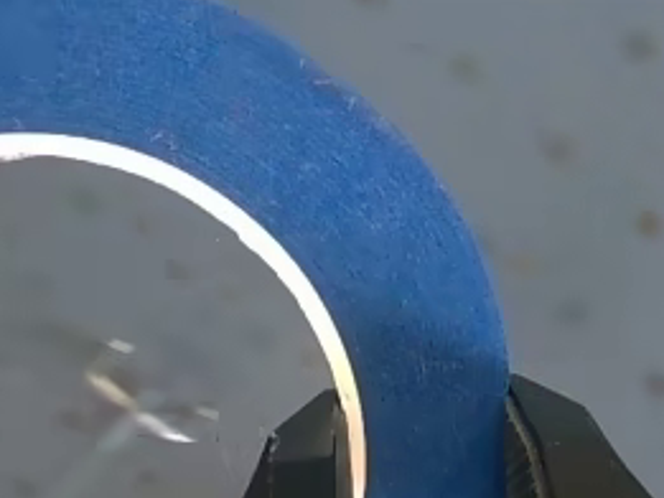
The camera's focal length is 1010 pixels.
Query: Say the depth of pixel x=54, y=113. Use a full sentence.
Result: The depth of pixel x=54, y=113 is 131 millimeters.
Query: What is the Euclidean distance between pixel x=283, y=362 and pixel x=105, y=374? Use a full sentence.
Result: Pixel x=283, y=362 and pixel x=105, y=374 sit about 51 millimeters from each other.
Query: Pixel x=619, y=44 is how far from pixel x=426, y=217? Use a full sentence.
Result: The vector from pixel x=426, y=217 to pixel x=619, y=44 has a length of 134 millimeters.
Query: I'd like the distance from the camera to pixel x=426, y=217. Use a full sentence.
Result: Pixel x=426, y=217 lies at roughly 132 millimeters from the camera.
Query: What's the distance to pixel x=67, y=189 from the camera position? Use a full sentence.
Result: From the lens, pixel x=67, y=189 is about 268 millimeters away.
